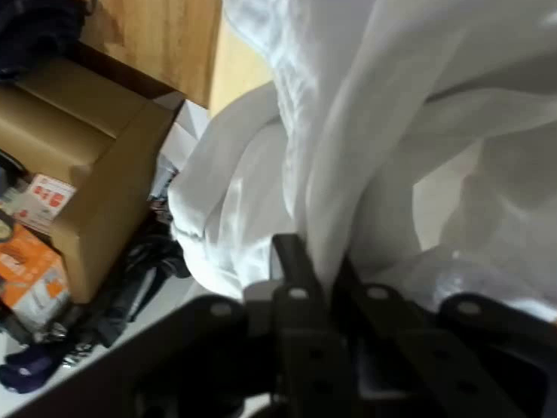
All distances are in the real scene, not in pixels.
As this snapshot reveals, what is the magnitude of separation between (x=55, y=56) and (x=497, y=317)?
1.940 meters

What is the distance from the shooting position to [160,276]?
2130mm

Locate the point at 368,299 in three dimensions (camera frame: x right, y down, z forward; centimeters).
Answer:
(2.0, 2.1, 13.1)

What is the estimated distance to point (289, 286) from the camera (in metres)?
0.135

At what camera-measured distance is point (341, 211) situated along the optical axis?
149 millimetres

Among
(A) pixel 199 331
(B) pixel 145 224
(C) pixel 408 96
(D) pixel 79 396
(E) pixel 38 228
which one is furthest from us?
(B) pixel 145 224

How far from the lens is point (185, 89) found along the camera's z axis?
1.960 m

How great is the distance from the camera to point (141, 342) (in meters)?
0.106

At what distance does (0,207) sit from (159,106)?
646 millimetres

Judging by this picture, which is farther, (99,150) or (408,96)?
(99,150)

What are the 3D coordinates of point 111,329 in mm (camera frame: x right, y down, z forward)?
(-621, 449, 1993)

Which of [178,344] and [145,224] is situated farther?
[145,224]

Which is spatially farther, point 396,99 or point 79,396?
point 396,99

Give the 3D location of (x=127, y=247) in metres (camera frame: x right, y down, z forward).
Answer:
(-0.587, 0.148, 2.092)

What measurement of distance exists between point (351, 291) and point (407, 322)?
0.79 inches

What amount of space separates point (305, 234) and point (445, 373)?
0.068 m

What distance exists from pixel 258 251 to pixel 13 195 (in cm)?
185.0

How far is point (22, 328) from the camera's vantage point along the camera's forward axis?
1798mm

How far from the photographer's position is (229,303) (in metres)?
0.124

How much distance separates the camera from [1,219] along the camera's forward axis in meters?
1.749

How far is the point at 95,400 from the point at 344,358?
0.144 feet

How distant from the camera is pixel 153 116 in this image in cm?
187.5

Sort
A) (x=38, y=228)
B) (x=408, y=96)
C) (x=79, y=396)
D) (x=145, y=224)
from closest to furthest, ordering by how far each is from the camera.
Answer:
1. (x=79, y=396)
2. (x=408, y=96)
3. (x=38, y=228)
4. (x=145, y=224)
